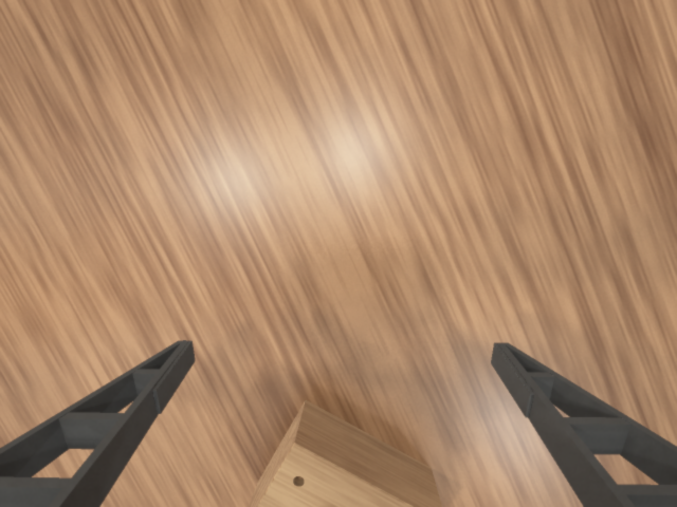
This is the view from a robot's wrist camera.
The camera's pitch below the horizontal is 82°.
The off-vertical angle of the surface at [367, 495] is 90°.
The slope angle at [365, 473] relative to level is 89°.
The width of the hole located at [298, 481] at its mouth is 5 millimetres.
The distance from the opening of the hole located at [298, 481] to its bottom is 5 millimetres.
